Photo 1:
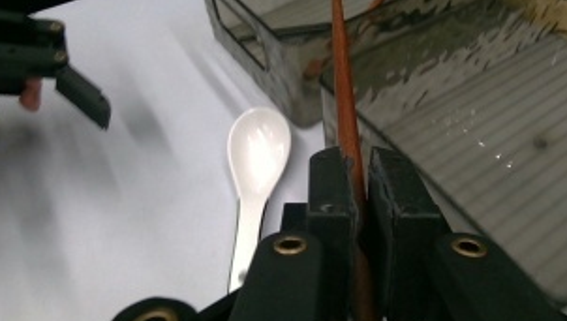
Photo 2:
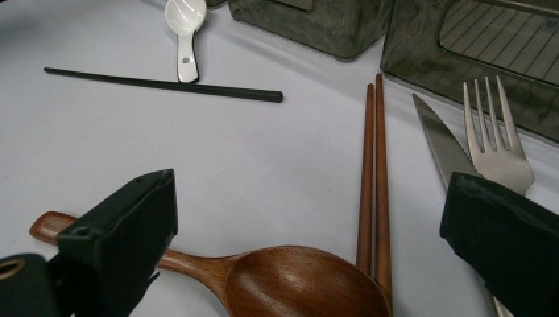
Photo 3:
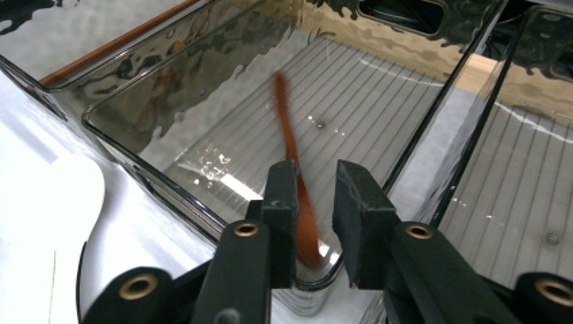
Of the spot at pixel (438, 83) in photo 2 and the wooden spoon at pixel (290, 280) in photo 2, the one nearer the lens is the wooden spoon at pixel (290, 280) in photo 2.
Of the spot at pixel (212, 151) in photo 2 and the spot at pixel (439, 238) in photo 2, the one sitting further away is the spot at pixel (212, 151) in photo 2.
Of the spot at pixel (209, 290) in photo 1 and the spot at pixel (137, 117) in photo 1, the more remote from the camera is the spot at pixel (137, 117) in photo 1.
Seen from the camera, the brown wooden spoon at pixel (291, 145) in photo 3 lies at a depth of 23.6 cm.
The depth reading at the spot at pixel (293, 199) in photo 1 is 26.1 cm.
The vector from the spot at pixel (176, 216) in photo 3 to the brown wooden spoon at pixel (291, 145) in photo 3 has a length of 10.1 cm.
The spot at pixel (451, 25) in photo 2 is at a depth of 23.7 cm.
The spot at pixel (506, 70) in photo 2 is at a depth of 14.9 cm.
